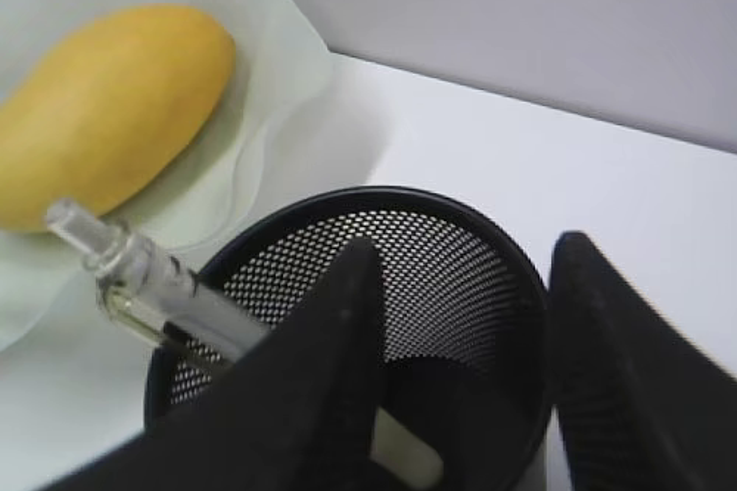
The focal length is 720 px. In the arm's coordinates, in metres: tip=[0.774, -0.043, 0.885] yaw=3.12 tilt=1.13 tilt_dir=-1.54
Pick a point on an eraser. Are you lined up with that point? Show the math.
Eraser: pixel (401, 453)
Spot straight below the gripper: (504, 477)
Error right in the picture ≈ -0.023 m
Error up in the picture ≈ -0.002 m
Picture right, in the arm's axes = (cos(yaw), sin(yaw)) = (cos(3.12), sin(3.12)) = (-1.000, 0.022)
Picture up, in the arm's axes = (-sin(yaw), cos(yaw)) = (-0.022, -1.000)
Move = error right × picture right + error up × picture up = -0.023 × (-1.000, 0.022) + (-0.002) × (-0.022, -1.000) = (0.023, 0.001) m
New position = tip + move = (0.774, -0.043) + (0.023, 0.001) = (0.797, -0.042) m
Distance to move = √(0.023² + 0.001²) = 0.023 m
Lined up (within 0.02 m)? 0.023 ≥ 0.02, so no
